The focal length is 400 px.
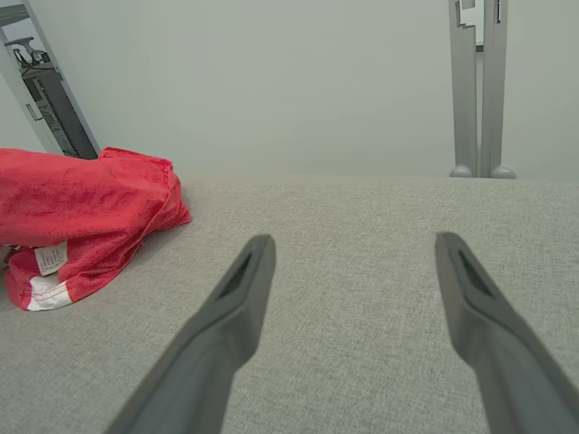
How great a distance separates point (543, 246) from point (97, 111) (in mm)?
1110

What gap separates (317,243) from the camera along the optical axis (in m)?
0.328

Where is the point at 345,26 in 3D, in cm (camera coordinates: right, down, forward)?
(9.3, -31.2, 64.3)

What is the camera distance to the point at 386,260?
0.933ft

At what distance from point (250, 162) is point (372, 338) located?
2.367 feet

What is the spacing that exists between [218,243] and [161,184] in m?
0.104

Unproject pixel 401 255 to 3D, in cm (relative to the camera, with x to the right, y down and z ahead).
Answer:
(8.2, 2.9, 28.5)

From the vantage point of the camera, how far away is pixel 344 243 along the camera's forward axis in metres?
0.318

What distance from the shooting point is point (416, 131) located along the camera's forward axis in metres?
0.669

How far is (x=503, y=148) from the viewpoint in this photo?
612mm

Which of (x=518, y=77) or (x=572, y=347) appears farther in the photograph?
(x=518, y=77)

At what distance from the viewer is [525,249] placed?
0.257 m

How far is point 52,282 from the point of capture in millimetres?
365

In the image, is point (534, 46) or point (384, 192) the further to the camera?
point (534, 46)

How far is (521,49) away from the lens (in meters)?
0.525

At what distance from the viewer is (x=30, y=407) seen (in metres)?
0.267

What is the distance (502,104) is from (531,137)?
70 millimetres

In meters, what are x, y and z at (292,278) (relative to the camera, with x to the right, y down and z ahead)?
(0.003, 0.045, 0.295)

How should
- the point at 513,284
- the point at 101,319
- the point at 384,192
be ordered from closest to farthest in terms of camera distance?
the point at 513,284
the point at 101,319
the point at 384,192

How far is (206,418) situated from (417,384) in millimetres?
160

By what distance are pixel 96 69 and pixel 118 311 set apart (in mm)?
875

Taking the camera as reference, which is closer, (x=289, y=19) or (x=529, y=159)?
(x=529, y=159)

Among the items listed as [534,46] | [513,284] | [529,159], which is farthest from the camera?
[529,159]
